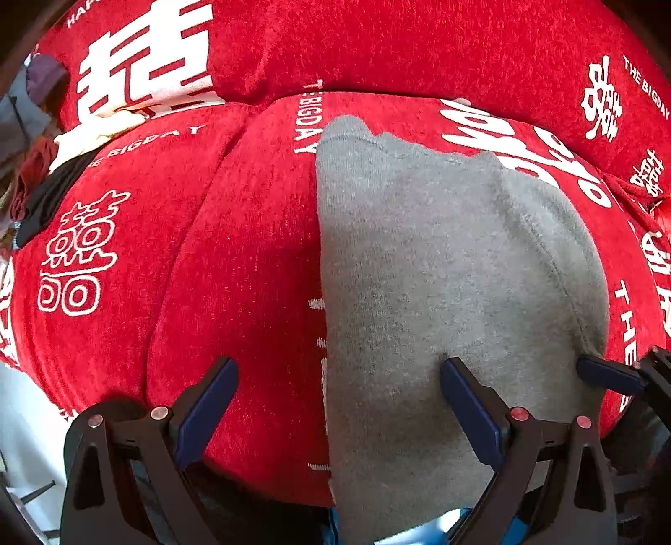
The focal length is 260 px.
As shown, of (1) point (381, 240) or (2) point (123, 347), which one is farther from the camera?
(2) point (123, 347)

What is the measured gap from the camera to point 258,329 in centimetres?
16.6

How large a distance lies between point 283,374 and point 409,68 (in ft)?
1.368

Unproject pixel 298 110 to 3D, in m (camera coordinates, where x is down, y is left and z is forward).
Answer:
(-0.245, 0.055, 0.300)

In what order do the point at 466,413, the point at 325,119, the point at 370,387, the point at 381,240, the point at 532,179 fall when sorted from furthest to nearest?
the point at 325,119 > the point at 532,179 > the point at 381,240 > the point at 370,387 > the point at 466,413

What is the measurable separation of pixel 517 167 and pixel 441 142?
103mm

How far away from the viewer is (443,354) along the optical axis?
10.9 cm

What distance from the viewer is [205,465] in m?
0.142

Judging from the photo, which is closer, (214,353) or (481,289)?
(481,289)

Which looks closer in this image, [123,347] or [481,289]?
[481,289]

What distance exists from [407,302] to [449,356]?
3.2 cm

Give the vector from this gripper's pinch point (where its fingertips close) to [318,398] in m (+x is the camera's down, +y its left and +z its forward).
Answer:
(0.035, 0.012, 0.019)

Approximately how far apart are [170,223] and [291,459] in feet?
0.790

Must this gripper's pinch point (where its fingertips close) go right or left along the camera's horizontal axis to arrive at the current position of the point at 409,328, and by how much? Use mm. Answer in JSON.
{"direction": "right", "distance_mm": 32}

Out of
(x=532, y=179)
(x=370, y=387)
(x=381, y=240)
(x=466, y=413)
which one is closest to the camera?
(x=466, y=413)

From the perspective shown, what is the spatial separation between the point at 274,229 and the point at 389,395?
0.479 ft

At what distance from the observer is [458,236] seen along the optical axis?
13.8 centimetres

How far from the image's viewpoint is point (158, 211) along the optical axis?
0.222 metres

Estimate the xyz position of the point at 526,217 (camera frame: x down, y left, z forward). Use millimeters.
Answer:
(-50, -138, 148)

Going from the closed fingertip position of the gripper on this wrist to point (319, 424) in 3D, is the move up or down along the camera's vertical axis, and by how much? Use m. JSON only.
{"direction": "down", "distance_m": 0.053}

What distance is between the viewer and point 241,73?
0.937ft

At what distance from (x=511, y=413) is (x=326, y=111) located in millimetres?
362

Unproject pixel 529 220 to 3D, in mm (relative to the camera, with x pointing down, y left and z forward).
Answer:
(-47, -140, 146)

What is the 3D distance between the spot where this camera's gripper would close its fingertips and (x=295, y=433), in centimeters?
6.8

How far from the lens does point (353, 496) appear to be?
9.3cm

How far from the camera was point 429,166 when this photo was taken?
0.571 feet

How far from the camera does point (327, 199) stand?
0.145 m
